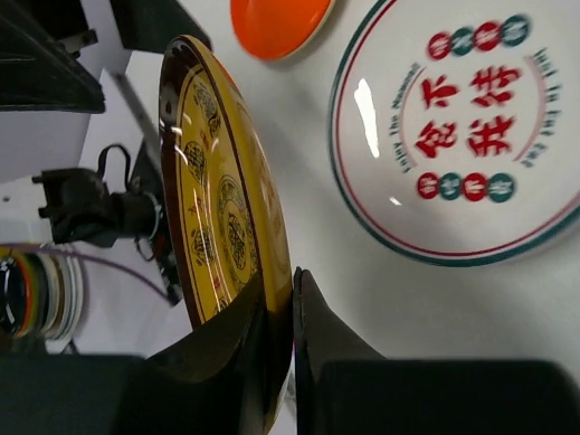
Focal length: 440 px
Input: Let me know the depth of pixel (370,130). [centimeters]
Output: 33.1 centimeters
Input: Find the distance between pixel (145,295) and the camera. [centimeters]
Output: 64.8 centimeters
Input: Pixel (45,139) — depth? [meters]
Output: 0.786 meters
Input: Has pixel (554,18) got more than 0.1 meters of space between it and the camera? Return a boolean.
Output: true
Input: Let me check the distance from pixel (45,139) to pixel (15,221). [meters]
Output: 0.367 meters
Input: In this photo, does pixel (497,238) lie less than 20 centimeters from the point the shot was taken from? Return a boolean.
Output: false
